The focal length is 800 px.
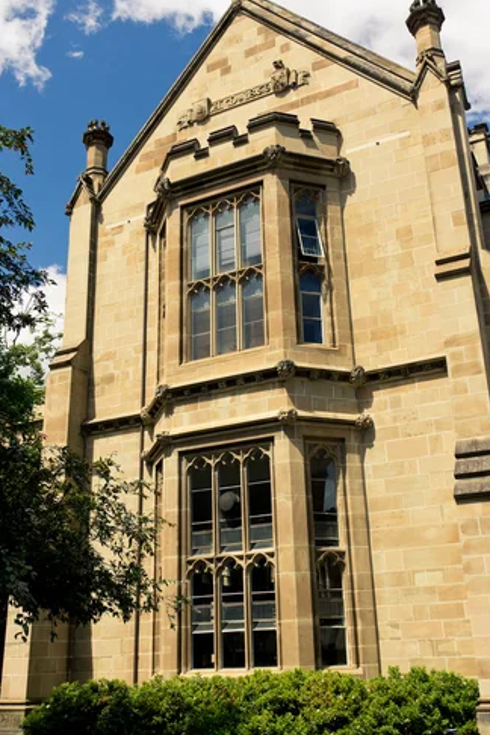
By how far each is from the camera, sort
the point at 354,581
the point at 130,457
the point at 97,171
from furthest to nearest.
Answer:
the point at 97,171, the point at 130,457, the point at 354,581

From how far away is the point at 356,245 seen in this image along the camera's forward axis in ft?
49.7

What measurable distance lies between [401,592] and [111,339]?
26.7 ft

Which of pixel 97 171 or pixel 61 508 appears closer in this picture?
pixel 61 508

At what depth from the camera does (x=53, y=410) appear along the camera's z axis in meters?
16.7

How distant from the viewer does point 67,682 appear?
14.1 m

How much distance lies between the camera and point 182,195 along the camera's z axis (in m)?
16.1

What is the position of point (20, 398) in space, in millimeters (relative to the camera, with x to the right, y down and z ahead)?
(-7872, 1077, 28411)

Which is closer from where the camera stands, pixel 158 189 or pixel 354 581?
pixel 354 581

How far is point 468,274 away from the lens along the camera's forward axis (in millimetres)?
13272

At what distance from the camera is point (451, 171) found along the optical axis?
1434 cm

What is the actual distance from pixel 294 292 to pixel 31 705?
873 centimetres

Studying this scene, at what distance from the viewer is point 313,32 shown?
56.3ft

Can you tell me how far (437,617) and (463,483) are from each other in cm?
226

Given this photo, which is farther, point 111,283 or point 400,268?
point 111,283

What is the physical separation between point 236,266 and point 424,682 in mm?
7850

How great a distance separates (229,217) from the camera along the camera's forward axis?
51.4 feet

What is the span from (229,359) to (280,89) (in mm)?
6450

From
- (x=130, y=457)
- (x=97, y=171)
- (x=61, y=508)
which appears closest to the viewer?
(x=61, y=508)

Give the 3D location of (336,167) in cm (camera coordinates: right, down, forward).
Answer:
(179, -392, 1554)

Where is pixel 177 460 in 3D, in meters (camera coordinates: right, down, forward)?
(-1.19, 1.64, 14.28)

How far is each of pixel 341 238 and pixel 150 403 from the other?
4843mm

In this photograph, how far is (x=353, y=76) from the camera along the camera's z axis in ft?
53.6
